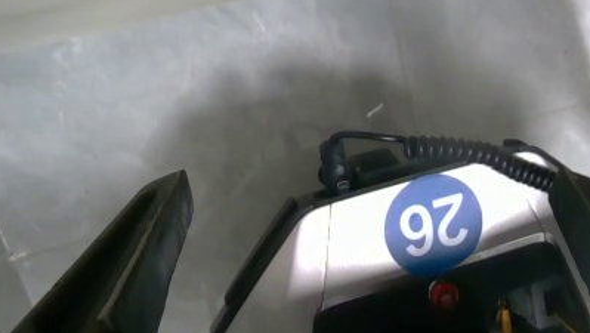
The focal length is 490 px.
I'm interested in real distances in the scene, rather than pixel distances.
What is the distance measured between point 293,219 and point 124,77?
33.7 cm

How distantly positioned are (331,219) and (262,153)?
0.259m

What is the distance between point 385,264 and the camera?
0.450 metres

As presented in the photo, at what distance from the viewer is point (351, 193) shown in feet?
1.469

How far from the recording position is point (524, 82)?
0.700 metres

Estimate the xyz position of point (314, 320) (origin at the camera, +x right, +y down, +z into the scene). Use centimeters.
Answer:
(1.7, 14.7, 45.2)

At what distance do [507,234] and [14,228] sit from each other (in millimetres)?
606

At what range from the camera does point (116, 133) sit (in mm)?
653

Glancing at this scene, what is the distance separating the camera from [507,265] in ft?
1.528

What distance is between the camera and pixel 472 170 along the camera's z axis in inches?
17.57

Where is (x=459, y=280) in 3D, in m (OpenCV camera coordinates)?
(0.161, 0.112, 0.460)

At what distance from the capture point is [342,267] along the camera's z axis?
0.445m

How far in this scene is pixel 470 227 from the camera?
0.454 metres

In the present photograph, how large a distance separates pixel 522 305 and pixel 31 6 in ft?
1.685

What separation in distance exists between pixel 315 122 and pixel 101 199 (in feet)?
0.993

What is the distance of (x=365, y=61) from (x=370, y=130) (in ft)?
0.311

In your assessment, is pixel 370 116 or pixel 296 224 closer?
pixel 296 224

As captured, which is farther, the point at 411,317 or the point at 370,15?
the point at 370,15

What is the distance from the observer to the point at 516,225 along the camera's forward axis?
0.460 meters

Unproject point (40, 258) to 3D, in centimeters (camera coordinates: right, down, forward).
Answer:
(-33.6, 12.3, 66.1)

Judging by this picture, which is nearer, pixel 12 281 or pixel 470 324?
pixel 470 324
